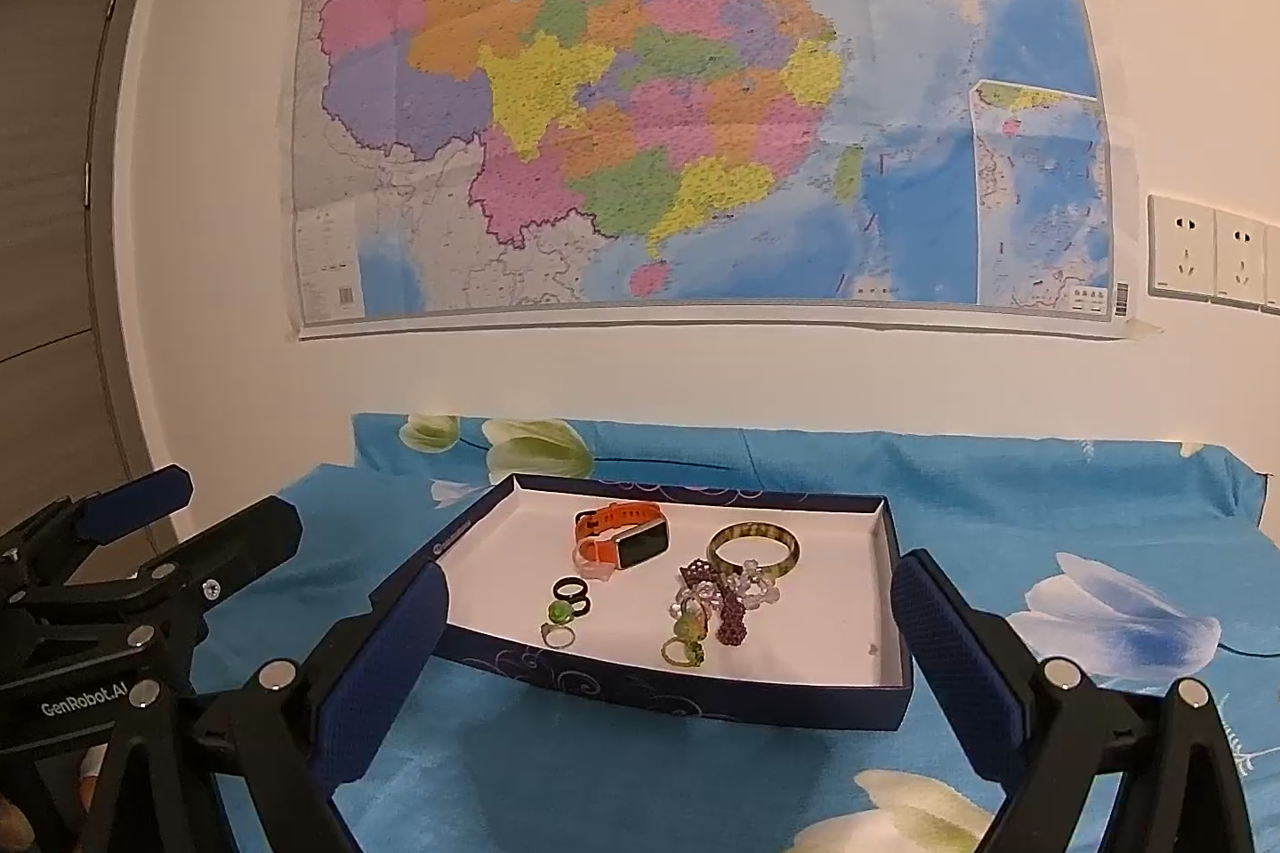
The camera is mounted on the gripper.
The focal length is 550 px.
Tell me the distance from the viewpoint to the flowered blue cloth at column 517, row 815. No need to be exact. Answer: About 18 cm from the camera.
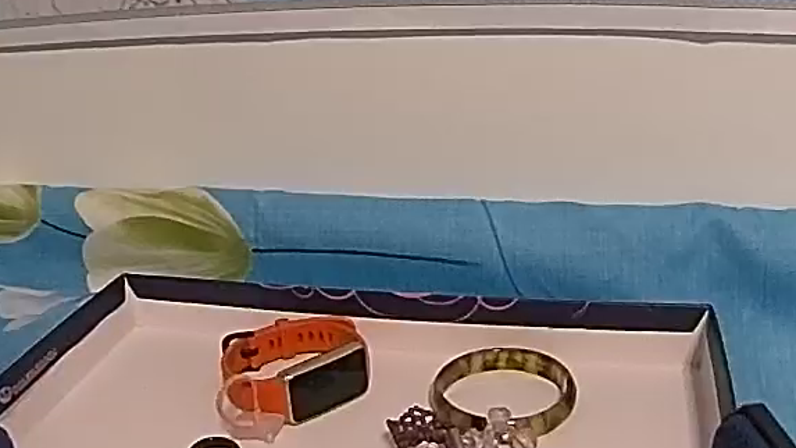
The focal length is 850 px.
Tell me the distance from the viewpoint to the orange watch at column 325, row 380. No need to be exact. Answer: About 35 cm from the camera.
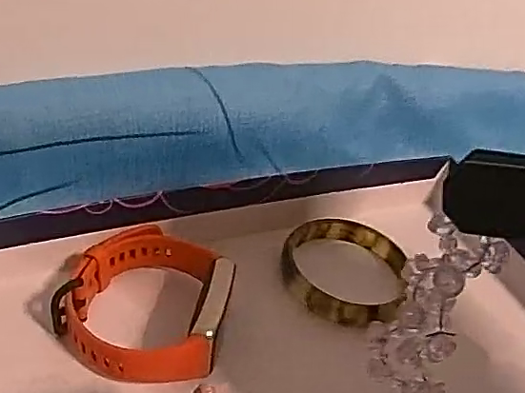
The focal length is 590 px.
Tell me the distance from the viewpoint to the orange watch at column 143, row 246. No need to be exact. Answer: About 24 cm from the camera.
